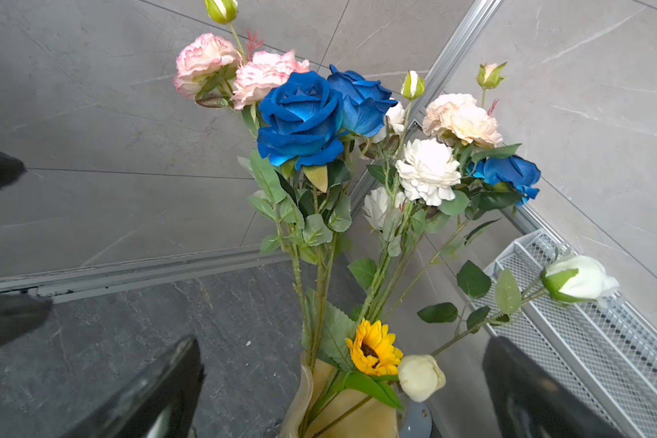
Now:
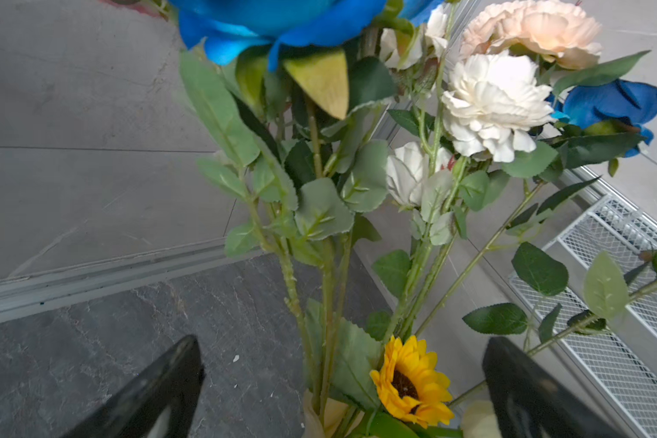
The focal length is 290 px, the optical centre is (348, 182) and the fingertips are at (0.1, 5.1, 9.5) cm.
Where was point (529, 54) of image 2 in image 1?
[453, 138]
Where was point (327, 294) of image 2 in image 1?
[319, 283]
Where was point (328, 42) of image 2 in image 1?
[319, 163]
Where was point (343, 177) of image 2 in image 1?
[329, 212]
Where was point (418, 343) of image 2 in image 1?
[382, 326]
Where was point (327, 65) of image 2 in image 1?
[319, 171]
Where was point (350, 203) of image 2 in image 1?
[333, 226]
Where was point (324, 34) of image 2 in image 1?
[318, 160]
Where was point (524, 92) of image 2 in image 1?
[439, 167]
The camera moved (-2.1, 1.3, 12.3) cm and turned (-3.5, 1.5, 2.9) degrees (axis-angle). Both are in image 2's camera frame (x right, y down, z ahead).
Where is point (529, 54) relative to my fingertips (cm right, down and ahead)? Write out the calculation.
In image 1: (453, 138)
Lens distortion: small
With the camera's turn undone = (453, 138) rotated by (3.5, -1.5, -2.9) degrees = (443, 115)
Shift in x = 443 - 529 = -86 px
Pixels from centre = 443 - 348 = 95 px
Depth = (focal length * move right - pixels from centre * move ahead) / shift = (290 * (-2.1) - 95 * 12.3) / (-86) = (-609 - 1168.5) / (-86) = -1777.5 / (-86) = 20.7 cm
Right of the camera: about 12.9 cm
Down from the camera: about -8.6 cm
Offset = (right, down, depth) - fingertips = (12.9, -8.6, 20.7) - (0.1, 5.1, 9.5) = (12.8, -13.7, 11.2) cm
Between the fingers? no
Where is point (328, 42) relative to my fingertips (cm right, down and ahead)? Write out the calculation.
In image 1: (319, 163)
Lens distortion: small
With the camera's turn undone = (319, 163) rotated by (3.5, -1.5, -2.9) degrees = (310, 147)
Shift in y = 147 - 42 = 105 px
Pixels from centre = 147 - 182 = -35 px
Depth = (focal length * move down - pixels from centre * move ahead) / shift = (290 * 1.3 - (-35) * 12.3) / 105 = (377 - (-430.5)) / 105 = 807.5 / 105 = 7.7 cm
Right of the camera: about -0.5 cm
Down from the camera: about -3.5 cm
Offset = (right, down, depth) - fingertips = (-0.5, -3.5, 7.7) - (0.1, 5.1, 9.5) = (-0.6, -8.6, -1.8) cm
Between the fingers? no
